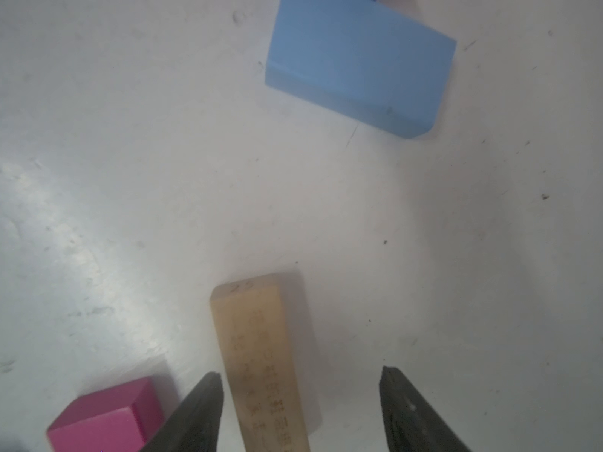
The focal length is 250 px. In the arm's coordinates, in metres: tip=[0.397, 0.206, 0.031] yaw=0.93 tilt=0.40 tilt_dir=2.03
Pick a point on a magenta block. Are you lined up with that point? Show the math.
Magenta block: at (112, 419)
Spot straight below the gripper: (285, 376)
Offset right in the image ~ -0.062 m
Offset up in the image ~ -0.011 m
Image right, in the arm's axes = (cos(yaw), sin(yaw)) = (cos(0.93), sin(0.93)) = (0.598, 0.802)
Image up, in the arm's axes = (-sin(yaw), cos(yaw)) = (-0.802, 0.598)
Move = offset right * image right + offset up * image up = -0.062 * (0.598, 0.802) + (-0.011) * (-0.802, 0.598) = (-0.028, -0.056) m
Goal = tip + move = (0.397, 0.206) + (-0.028, -0.056) = (0.369, 0.150) m
Distance to move = sqrt((-0.028)**2 + (-0.056)**2) = 0.063 m
Lined up (within 0.02 m)? 0.063 >= 0.02, so no
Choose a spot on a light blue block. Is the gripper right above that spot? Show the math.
Light blue block: at (354, 57)
Spot straight below the gripper: (285, 376)
Offset right in the image ~ 0.019 m
Offset up in the image ~ 0.103 m
Image right, in the arm's axes = (cos(yaw), sin(yaw)) = (cos(0.93), sin(0.93)) = (0.598, 0.802)
Image up, in the arm's axes = (-sin(yaw), cos(yaw)) = (-0.802, 0.598)
Move = offset right * image right + offset up * image up = 0.019 * (0.598, 0.802) + 0.103 * (-0.802, 0.598) = (-0.071, 0.077) m
Goal = tip + move = (0.397, 0.206) + (-0.071, 0.077) = (0.326, 0.283) m
Distance to move = sqrt((-0.071)**2 + 0.077**2) = 0.105 m
Lined up (within 0.02 m)? 0.105 >= 0.02, so no
